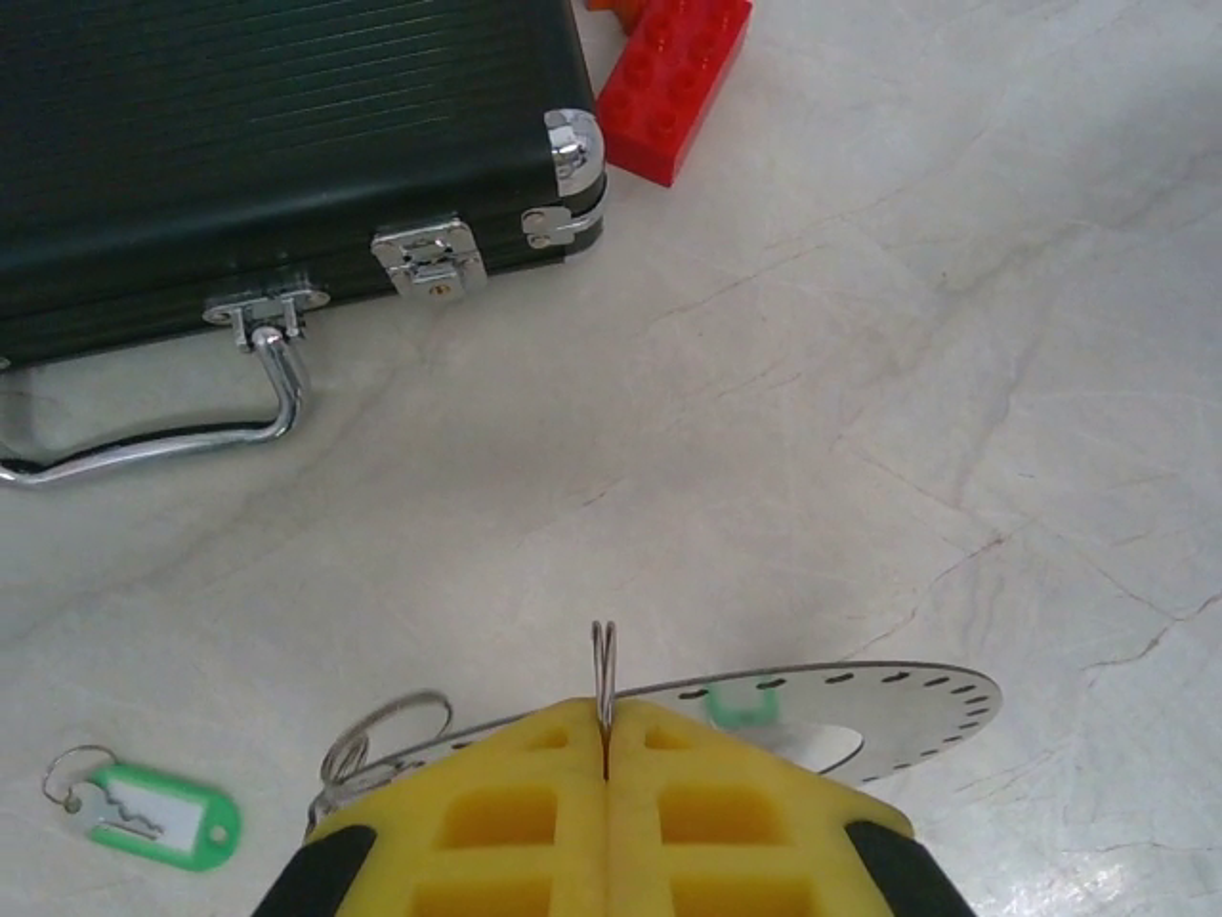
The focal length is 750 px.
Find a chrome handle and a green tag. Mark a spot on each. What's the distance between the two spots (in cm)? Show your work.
Chrome handle: pixel (270, 342), depth ≈ 21.4 cm
Green tag: pixel (197, 820), depth ≈ 21.5 cm
Difference across the image ≈ 14.0 cm
Depth difference = 21.5 - 21.4 = 0.1 cm
Distance = √(difference across the image² + depth difference²) = √(14.0² + 0.1²) = 14.0 cm
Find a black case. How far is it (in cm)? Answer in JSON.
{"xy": [205, 153], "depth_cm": 18.6}
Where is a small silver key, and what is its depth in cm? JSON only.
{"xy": [90, 807], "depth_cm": 21.6}
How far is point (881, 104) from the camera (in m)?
0.26
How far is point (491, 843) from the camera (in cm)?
7.2
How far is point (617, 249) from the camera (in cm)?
25.0
